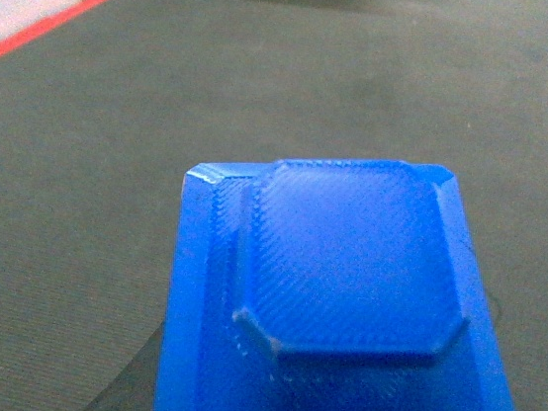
[request] If I'm looking through this camera, how far away is the point at <160, 154> (millimeters)?
[reply] 413 millimetres
[request] What is the depth value of the point at <284, 78> (millimeters)?
[reply] 571 millimetres
[request] Which sits further from the lens, the point at <48, 346> or the point at <309, 381>?
[reply] the point at <48, 346>
[request] Which is further off, the point at <440, 43> or the point at <98, 364>?
[reply] the point at <440, 43>
[request] What is the distance between the camera and the point at <233, 282> (millimeters)?
[reply] 65 millimetres
[request] The point at <309, 381> to the point at <98, 364>, how far (millimeters)?
[reply] 233 millimetres
[request] Not the pixel distance, the real one: how far is the point at <48, 346> from the point at <284, 78> (millimeters)?
[reply] 446 millimetres
